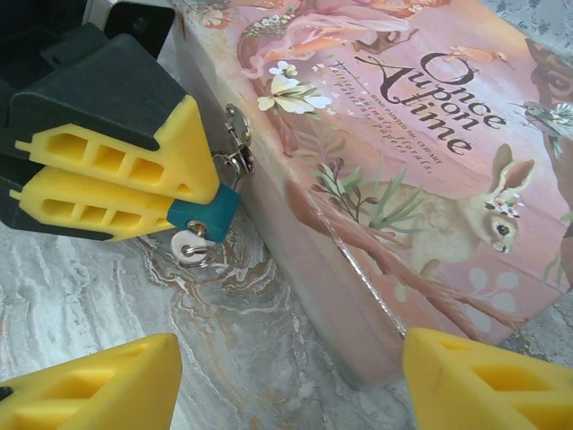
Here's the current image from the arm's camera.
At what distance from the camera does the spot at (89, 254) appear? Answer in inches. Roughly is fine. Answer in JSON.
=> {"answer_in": 8}
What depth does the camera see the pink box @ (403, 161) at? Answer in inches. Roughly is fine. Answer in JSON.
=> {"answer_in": 6}
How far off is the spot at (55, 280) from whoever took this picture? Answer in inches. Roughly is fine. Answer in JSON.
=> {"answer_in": 7}
